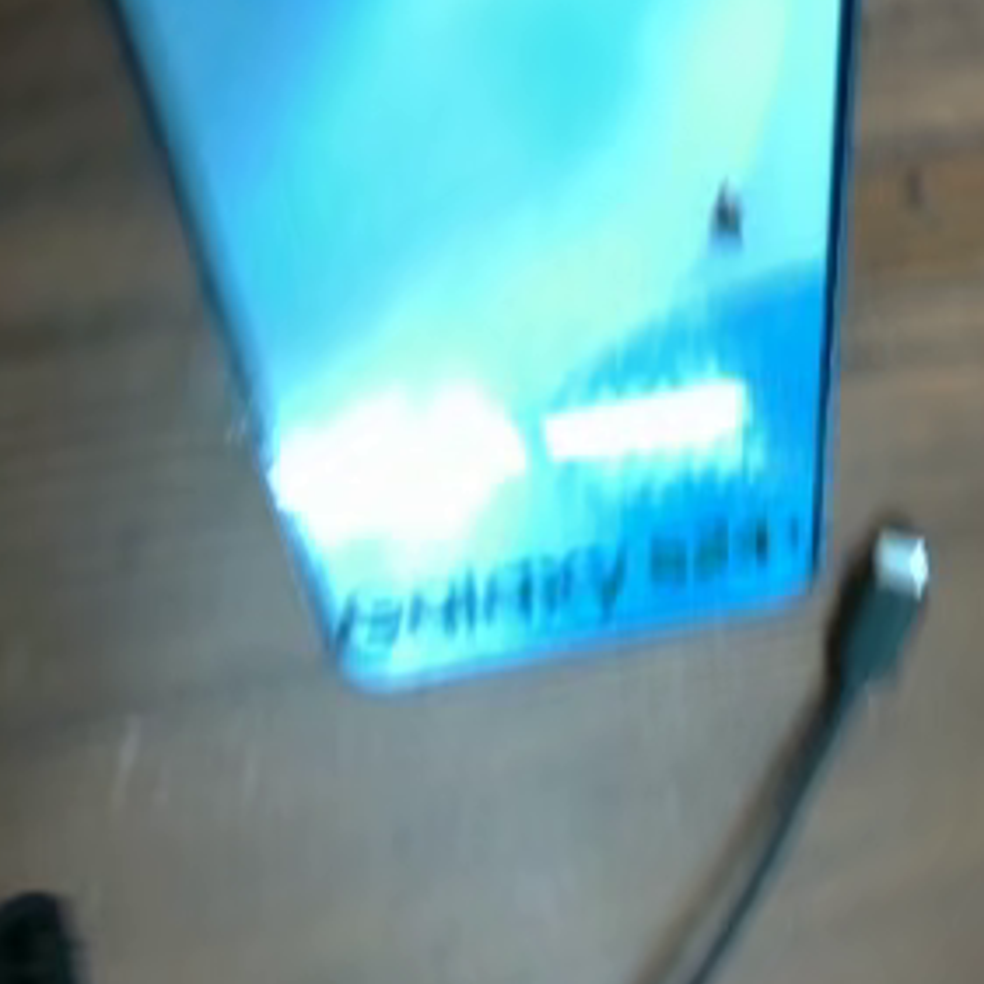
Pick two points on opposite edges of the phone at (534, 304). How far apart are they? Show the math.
Real span ≈ 7.4 cm
Endpoints: (222, 304), (838, 304)
Span in the image = 838 - 222 = 616 px
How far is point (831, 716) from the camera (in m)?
0.210
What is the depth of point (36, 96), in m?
0.116
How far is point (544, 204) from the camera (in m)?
0.126
